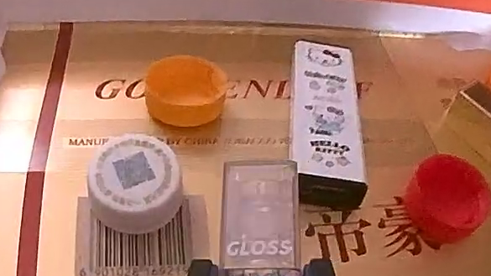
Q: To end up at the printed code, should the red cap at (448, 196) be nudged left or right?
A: Left.
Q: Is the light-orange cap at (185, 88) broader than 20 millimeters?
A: Yes.
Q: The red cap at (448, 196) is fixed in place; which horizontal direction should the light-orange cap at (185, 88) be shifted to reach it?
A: Right.
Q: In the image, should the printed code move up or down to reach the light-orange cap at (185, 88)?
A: Up.
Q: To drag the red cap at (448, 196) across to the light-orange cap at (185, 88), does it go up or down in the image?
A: Up.
